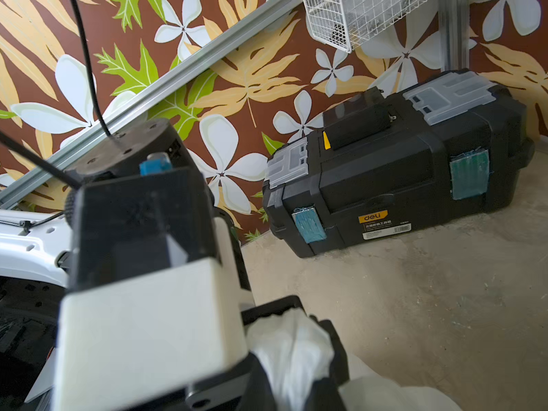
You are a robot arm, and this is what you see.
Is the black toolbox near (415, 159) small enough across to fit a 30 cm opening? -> yes
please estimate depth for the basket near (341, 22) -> I'd say 33.2 cm.
